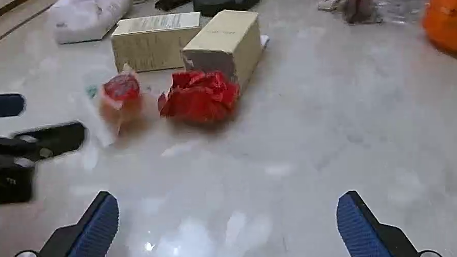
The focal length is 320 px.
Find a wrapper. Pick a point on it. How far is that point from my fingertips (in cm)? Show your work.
Where the fingertips would meet: at (230, 197), depth: about 12.9 cm
Wrapper: at (200, 97), depth: about 24.3 cm
Ahead = object depth - fingertip depth = 24.3 - 12.9 = 11.4 cm
Right of the fingertips: about -2.2 cm
Down from the fingertips: about -4.7 cm
Distance = sqrt(ahead^2 + right^2 + down^2) = sqrt(11.4^2 + (-2.2)^2 + (-4.7)^2) = 12.5 cm
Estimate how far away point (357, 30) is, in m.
0.40
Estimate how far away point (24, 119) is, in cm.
28.5
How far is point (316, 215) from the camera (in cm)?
18.4
